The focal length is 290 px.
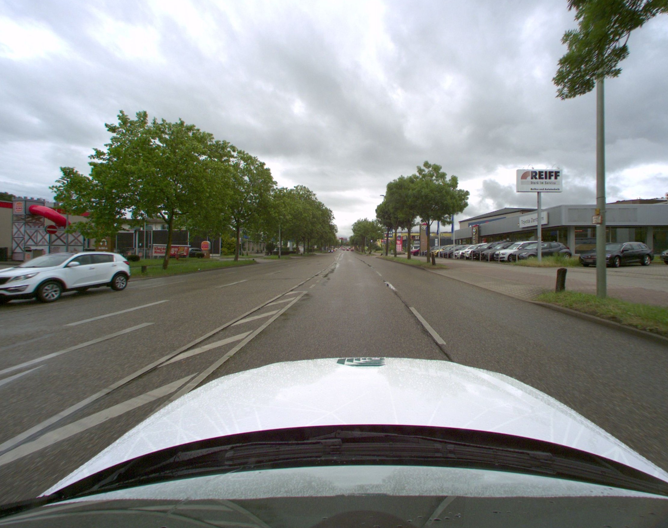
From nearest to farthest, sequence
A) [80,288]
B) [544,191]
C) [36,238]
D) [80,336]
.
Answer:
[80,336] → [80,288] → [544,191] → [36,238]

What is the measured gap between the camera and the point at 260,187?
1292 inches

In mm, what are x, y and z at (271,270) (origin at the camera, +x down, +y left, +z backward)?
(435, 4403, -21650)

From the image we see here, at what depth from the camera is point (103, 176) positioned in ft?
57.3

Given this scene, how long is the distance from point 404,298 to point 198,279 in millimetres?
12534

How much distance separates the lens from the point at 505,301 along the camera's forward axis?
7.60 metres

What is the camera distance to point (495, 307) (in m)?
6.84

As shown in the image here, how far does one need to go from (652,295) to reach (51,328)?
1408 centimetres

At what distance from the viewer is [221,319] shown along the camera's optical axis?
663 centimetres

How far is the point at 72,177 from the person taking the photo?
1927cm

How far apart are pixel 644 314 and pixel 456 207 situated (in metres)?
16.7

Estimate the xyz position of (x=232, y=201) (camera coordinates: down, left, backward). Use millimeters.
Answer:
(-6386, 10315, -30550)

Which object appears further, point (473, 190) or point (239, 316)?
point (473, 190)

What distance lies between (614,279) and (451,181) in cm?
1166

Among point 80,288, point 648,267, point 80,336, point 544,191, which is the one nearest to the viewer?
point 80,336

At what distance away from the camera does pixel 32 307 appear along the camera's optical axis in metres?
9.39

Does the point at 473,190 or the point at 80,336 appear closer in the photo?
the point at 80,336

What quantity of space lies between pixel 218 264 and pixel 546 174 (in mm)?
27274

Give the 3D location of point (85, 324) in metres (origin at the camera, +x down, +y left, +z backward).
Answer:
(1.24, 5.17, -6.65)

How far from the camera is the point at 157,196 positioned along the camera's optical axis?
61.4 ft

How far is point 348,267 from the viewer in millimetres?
23063

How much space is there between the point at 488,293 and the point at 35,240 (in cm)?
3266

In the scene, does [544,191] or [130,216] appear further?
[130,216]
